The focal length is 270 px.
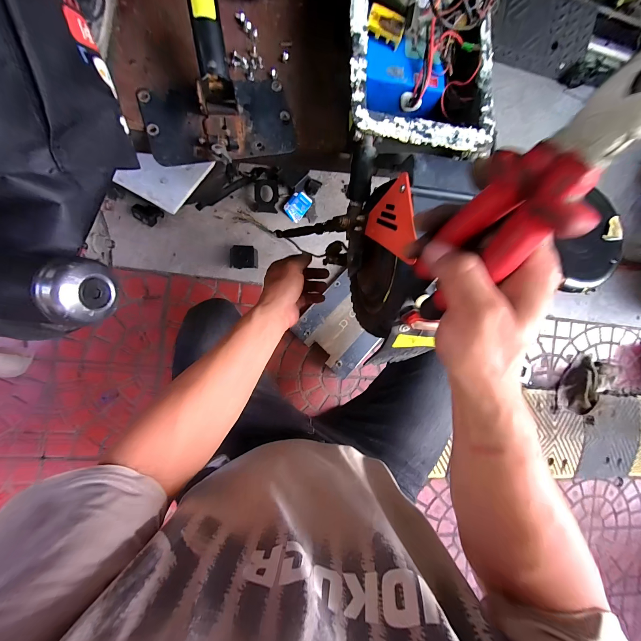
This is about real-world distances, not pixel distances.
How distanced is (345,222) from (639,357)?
131.6 centimetres

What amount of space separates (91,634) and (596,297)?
4.666 feet

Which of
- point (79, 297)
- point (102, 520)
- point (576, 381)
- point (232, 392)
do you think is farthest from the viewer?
point (576, 381)

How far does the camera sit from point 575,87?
3.573ft

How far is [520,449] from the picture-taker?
0.203m

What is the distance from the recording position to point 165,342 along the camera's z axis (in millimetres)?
743

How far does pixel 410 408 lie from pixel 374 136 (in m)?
0.437

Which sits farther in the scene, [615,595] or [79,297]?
[615,595]

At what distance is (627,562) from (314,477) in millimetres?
1498

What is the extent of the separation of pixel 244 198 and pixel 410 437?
0.736 metres

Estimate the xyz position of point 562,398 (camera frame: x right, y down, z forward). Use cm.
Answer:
(82.9, 26.9, 93.8)

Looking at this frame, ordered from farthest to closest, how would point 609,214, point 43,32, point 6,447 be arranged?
point 609,214 → point 6,447 → point 43,32

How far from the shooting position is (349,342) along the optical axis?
80.3 centimetres

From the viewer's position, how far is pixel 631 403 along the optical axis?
3.243 ft

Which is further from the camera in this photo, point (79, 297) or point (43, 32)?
point (43, 32)

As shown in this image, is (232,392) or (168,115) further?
(168,115)

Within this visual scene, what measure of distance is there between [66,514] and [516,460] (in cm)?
35.9

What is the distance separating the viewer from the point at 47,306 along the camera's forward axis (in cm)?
11.9

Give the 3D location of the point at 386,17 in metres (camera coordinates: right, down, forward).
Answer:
(0.092, -0.425, 0.383)

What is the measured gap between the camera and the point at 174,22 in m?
0.419

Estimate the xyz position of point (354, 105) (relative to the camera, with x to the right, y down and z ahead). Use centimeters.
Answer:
(4.4, -28.2, 35.9)

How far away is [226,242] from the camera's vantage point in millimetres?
767

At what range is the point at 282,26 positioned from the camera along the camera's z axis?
45.4 centimetres
